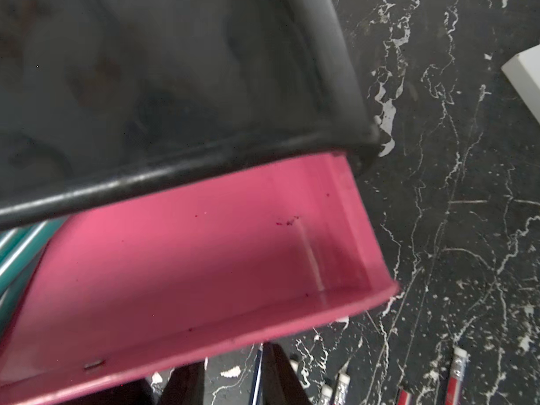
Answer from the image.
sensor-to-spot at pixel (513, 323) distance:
9.5 inches
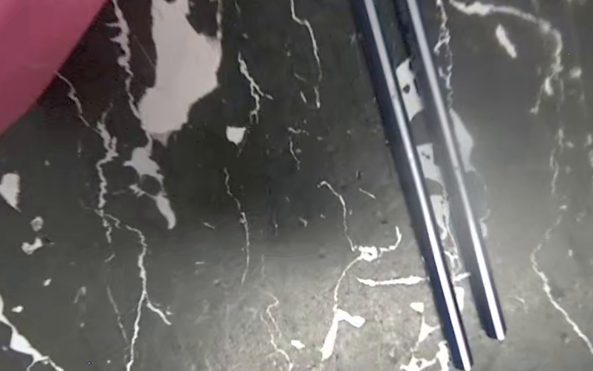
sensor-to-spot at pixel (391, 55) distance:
6.1 inches
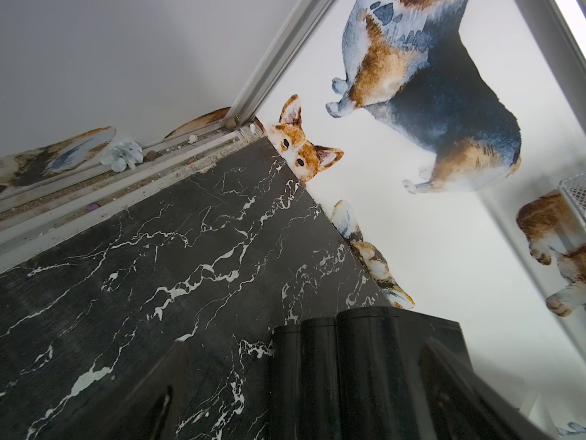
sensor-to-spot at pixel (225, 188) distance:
15.2 inches
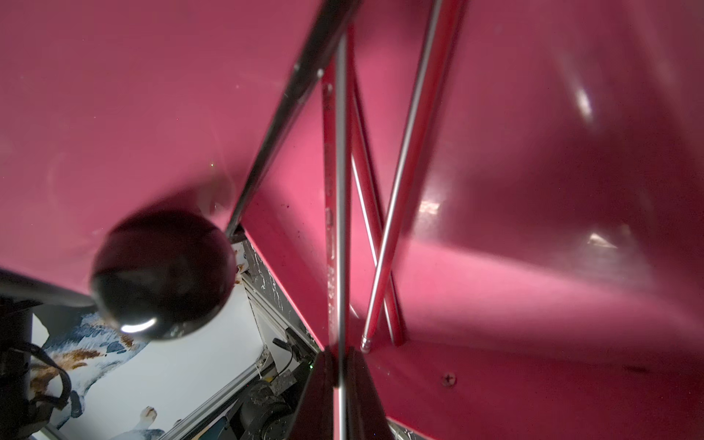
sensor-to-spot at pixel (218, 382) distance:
26.3 inches
